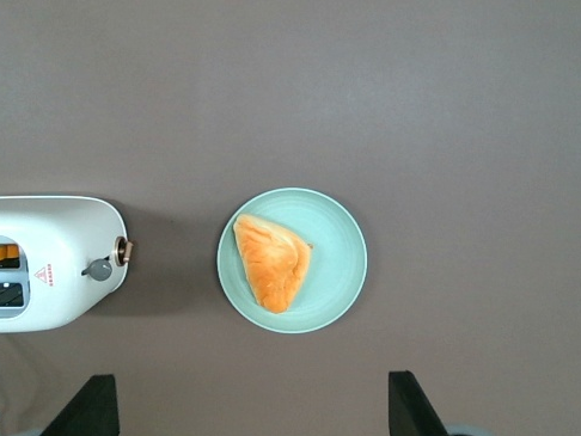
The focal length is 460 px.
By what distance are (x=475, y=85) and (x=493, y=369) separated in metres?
0.40

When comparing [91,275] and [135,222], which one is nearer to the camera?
[91,275]

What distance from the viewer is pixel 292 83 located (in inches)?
23.55

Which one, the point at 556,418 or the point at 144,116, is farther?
the point at 556,418

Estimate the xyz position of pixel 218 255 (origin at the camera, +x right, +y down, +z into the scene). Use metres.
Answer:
(-0.096, 0.049, 0.614)

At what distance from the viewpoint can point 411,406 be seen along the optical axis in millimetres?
115

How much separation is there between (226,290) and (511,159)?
1.375ft

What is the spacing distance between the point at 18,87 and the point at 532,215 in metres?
0.71

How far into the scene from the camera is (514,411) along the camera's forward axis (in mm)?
666

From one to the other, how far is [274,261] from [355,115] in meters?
0.22

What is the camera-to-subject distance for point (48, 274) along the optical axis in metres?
0.47

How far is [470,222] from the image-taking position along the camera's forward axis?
62.6cm

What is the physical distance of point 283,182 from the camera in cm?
61.7

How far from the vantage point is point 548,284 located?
25.15 inches

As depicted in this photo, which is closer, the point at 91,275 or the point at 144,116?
the point at 91,275

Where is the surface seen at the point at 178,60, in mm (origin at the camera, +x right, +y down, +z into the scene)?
(-146, -206, 594)

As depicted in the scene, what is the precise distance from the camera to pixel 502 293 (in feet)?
2.10

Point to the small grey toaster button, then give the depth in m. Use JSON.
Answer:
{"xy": [98, 271], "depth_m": 0.504}
